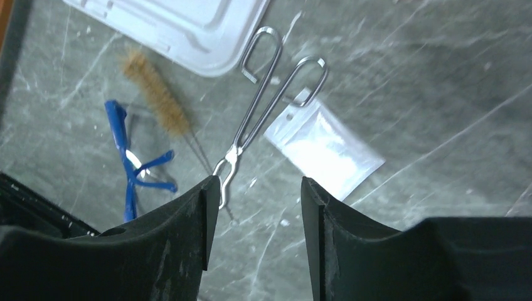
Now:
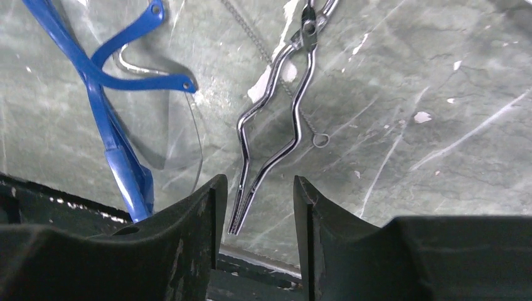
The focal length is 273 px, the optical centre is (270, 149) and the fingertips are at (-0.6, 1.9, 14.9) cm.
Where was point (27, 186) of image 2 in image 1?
[78, 223]
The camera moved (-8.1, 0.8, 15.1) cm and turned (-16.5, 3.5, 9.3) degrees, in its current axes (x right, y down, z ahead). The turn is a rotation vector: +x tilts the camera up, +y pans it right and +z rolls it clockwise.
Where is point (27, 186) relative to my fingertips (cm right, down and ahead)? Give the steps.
Match in image 1: (78, 223)
Lens distortion: small
Without the rotation = (78, 223) rotated by (16.5, -3.5, -9.3) degrees = (71, 175)
Shift in x = 71 − 27 = 44 px
Pixels from centre = 71 − 270 = -199 px
Depth = (focal length × move right − pixels from centre × move ahead) / shift = (273 × (-8.1) − (-199) × 15.1) / 44 = (-2211.3 − (-3004.9)) / 44 = 793.6 / 44 = 18.0 cm
Right of the camera ≈ -16.3 cm
Down from the camera ≈ 2.5 cm
From the fingertips = (right, down, depth) − fingertips = (-16.3, 2.5, 18.0) − (-0.6, 1.9, 14.9) = (-15.7, 0.6, 3.1) cm
Would closing now pinch that exact spot? no
